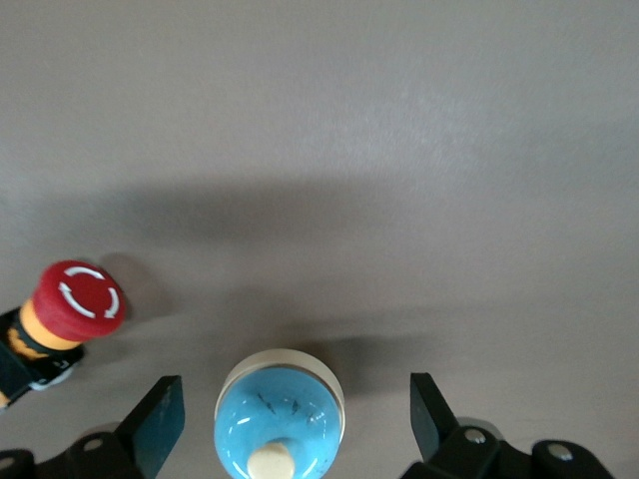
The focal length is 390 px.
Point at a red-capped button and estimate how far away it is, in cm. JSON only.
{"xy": [78, 299], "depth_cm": 16.3}
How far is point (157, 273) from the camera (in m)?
0.188
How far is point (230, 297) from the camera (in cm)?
19.0
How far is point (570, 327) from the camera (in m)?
0.192
